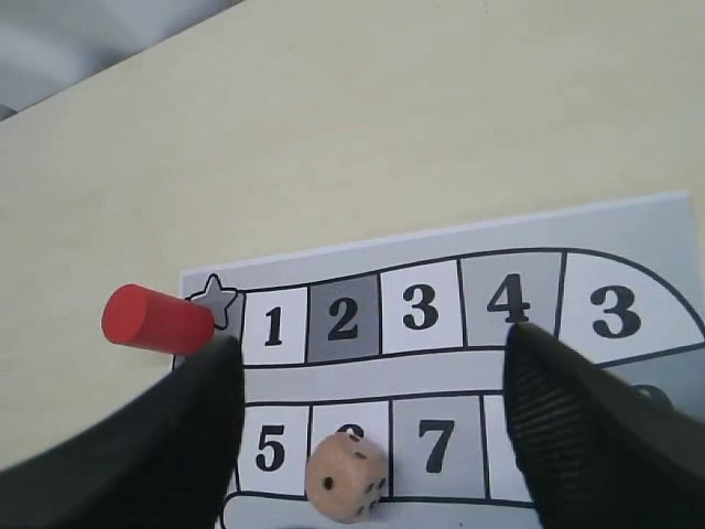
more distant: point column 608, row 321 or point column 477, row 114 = Point column 477, row 114
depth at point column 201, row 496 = 9.2 centimeters
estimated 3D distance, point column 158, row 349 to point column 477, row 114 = 22.7 centimeters
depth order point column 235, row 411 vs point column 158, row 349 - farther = Point column 158, row 349
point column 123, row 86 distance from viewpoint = 47.9 centimeters
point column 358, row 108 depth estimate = 34.5 centimeters
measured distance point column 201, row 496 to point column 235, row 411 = 2.1 centimeters
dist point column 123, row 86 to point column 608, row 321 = 42.9 centimeters
